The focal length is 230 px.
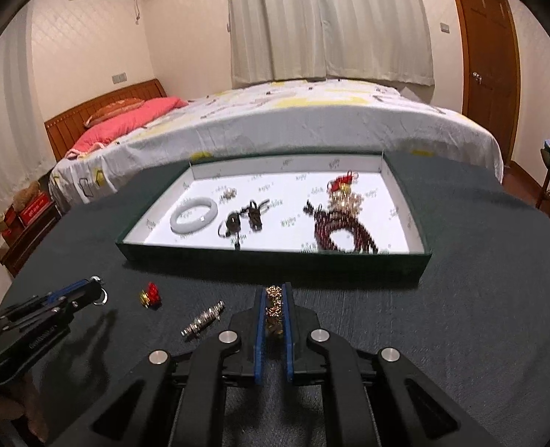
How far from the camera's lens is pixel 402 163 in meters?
0.377

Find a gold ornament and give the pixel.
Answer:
[273, 309]

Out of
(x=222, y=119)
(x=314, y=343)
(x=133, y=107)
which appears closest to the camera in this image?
(x=314, y=343)

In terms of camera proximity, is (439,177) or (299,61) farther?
(299,61)

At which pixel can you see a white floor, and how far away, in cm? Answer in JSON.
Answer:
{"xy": [277, 236], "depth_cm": 23.9}

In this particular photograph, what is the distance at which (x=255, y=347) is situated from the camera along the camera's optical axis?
0.071 m

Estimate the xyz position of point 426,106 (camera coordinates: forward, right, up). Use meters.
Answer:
(0.535, 0.483, 0.385)

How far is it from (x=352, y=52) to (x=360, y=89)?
793 millimetres

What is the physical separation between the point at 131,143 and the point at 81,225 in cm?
41.2

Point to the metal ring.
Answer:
[103, 296]

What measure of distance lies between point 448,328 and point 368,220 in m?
0.144

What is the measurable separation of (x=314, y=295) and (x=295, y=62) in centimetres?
186.0

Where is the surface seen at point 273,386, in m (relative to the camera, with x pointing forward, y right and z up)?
(0.123, -0.001, -0.108)

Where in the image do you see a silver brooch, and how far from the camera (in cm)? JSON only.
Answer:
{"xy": [203, 318], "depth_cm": 16.6}

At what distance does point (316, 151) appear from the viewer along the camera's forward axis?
0.328 meters

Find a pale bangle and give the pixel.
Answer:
(194, 219)

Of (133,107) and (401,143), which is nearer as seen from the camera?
(401,143)

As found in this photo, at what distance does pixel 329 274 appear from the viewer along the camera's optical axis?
179 mm

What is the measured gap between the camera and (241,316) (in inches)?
3.61

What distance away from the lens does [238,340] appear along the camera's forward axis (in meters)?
0.071

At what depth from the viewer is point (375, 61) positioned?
1.281 meters

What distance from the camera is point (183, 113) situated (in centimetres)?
101.5
